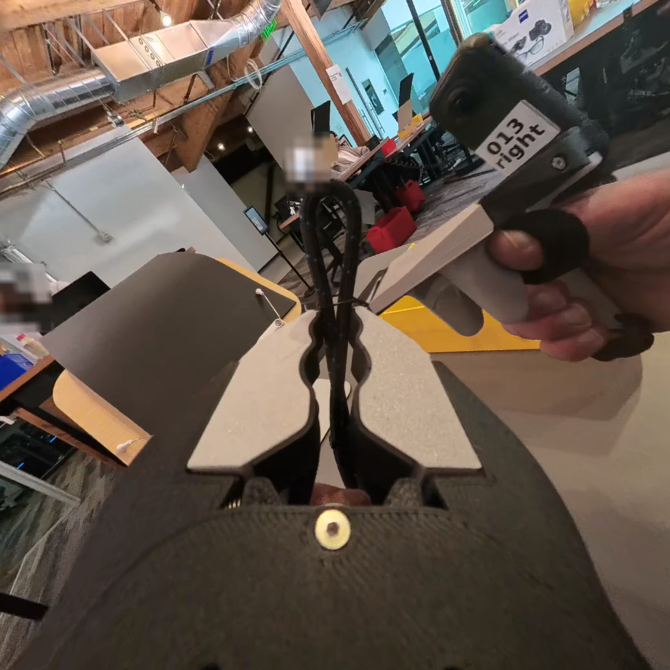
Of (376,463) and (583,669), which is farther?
(376,463)

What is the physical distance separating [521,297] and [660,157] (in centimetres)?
59.8

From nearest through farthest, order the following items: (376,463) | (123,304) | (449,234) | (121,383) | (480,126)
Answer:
(376,463) < (449,234) < (480,126) < (121,383) < (123,304)

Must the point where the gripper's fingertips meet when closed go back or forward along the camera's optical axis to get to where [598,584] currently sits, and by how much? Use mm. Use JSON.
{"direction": "back", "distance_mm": 97}

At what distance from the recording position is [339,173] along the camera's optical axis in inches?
103.21

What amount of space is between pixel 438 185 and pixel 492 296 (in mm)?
4205

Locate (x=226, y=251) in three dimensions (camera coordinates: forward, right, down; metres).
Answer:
(4.800, -1.856, -1.433)

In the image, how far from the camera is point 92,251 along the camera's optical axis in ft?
12.184

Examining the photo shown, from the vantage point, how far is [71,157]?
3451 mm

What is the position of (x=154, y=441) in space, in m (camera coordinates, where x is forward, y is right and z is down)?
(0.068, -0.044, 0.026)

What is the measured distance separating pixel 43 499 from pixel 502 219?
20.519 ft

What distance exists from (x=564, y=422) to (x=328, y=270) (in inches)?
134.66

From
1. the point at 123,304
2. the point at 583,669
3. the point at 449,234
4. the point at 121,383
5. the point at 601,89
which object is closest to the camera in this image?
the point at 583,669

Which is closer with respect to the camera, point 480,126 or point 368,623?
point 368,623

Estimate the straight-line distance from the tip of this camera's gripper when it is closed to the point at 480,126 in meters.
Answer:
0.162

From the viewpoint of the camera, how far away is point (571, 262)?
5.14 inches

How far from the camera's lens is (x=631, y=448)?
230 mm

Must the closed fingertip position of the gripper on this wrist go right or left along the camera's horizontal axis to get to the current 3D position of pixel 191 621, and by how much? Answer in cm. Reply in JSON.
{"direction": "left", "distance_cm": 2.1}

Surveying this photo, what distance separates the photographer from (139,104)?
3.365m

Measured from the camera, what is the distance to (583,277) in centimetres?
15.6

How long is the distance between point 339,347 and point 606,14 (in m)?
1.918

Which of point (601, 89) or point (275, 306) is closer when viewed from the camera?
point (275, 306)

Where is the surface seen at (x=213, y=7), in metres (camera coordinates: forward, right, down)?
(3.233, -1.399, -3.771)

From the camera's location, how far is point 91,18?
111.50 inches

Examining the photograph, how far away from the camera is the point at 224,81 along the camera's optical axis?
4.676m

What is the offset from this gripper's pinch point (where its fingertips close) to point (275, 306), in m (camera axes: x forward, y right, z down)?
(0.347, -0.104, -0.038)

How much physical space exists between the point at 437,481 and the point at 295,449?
0.033 metres
